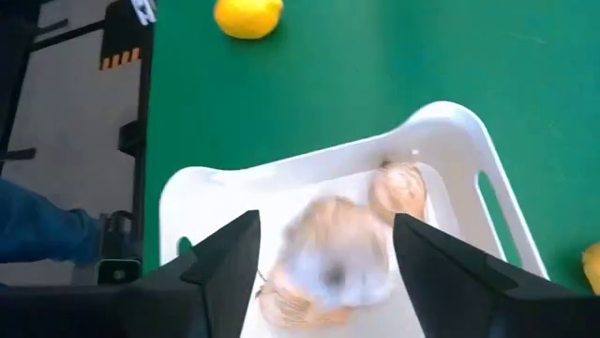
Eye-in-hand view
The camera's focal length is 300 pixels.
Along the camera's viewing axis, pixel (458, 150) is 0.185 meters out.
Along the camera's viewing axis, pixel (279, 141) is 0.278 meters out.
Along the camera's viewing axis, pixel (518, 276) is 0.063 meters out.
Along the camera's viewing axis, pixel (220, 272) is 0.065 meters out.
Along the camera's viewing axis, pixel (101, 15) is 1.843 meters out.
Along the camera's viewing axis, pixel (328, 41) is 0.299 meters out.
